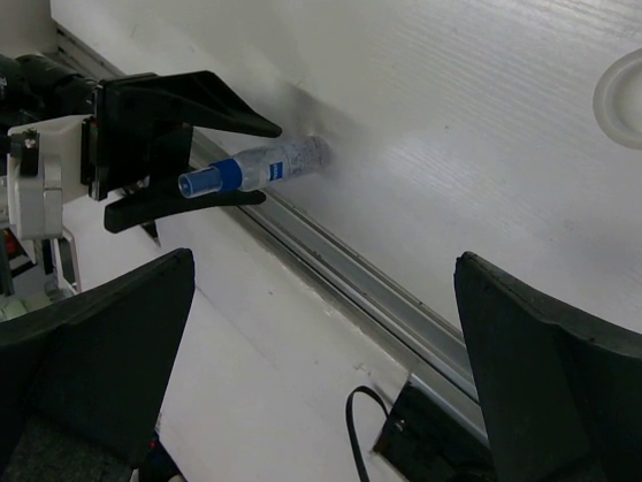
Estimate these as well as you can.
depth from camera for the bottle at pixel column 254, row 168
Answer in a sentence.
Seen from the camera, the bottle at pixel column 254, row 168 lies at a depth of 33.5 cm.

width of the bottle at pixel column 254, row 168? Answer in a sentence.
The span of the bottle at pixel column 254, row 168 from edge to edge is 3.0 cm.

